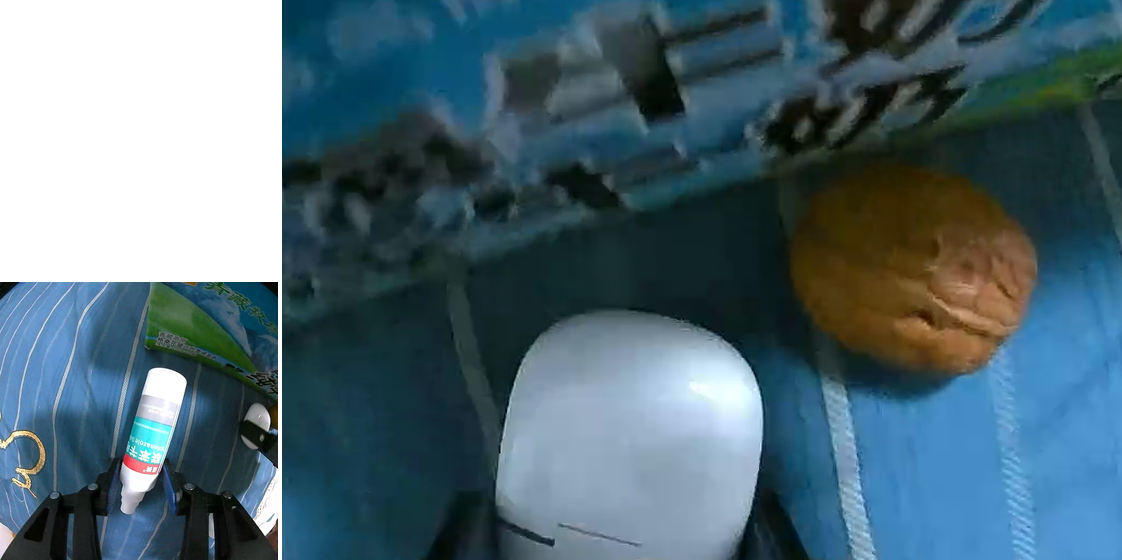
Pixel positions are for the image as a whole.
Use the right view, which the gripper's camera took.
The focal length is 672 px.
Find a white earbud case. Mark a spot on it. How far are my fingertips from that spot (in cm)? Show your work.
Where the fingertips would meet: at (622, 523), depth ≈ 12.9 cm
White earbud case: at (626, 465), depth ≈ 9.6 cm
Forward = object depth − fingertip depth = 9.6 − 12.9 = -3.3 cm
Right of the fingertips ≈ 0.0 cm
Down from the fingertips ≈ -1.8 cm
Straight-line distance = √(forward² + right² + down²) = √((-3.3)² + 0.0² + (-1.8)²) = 3.8 cm
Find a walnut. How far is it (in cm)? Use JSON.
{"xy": [913, 280], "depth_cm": 9.2}
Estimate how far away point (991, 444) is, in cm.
10.5
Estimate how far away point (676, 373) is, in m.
0.097
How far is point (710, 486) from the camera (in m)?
0.095
